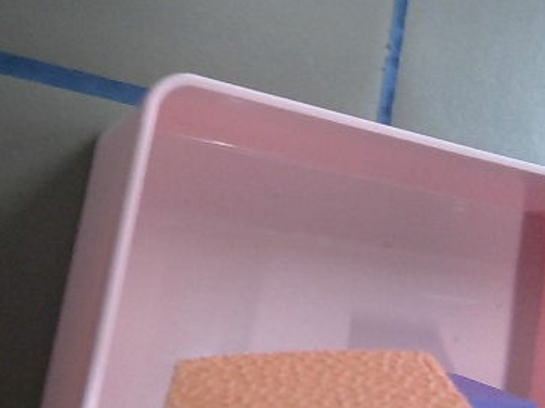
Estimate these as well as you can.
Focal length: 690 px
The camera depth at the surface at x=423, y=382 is 118mm.
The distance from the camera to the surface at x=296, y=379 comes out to 121mm.
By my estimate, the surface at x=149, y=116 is 229mm from the camera.
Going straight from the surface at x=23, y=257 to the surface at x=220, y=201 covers 98mm.
